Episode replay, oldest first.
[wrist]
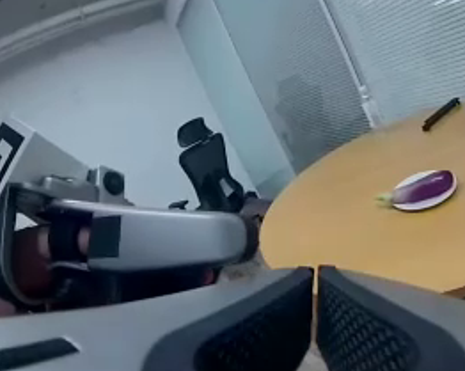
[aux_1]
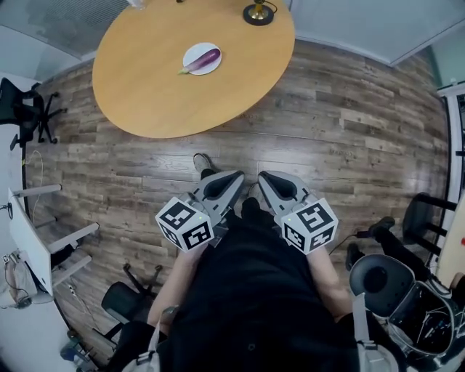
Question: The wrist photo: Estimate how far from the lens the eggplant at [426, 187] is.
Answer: That's 45.7 cm.

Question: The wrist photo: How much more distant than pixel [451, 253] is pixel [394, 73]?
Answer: Roughly 69.4 cm farther from the camera.

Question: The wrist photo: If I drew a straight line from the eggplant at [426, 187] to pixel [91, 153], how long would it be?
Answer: I get 323.0 cm.

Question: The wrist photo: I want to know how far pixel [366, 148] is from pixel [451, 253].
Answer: My estimate is 70.4 cm.

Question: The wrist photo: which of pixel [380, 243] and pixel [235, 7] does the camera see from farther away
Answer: pixel [235, 7]

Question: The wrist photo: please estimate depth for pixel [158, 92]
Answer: Close to 305.6 cm.

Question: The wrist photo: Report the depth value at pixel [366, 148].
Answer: That's 95.4 cm.

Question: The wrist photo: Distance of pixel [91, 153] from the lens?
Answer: Looks like 300.5 cm.

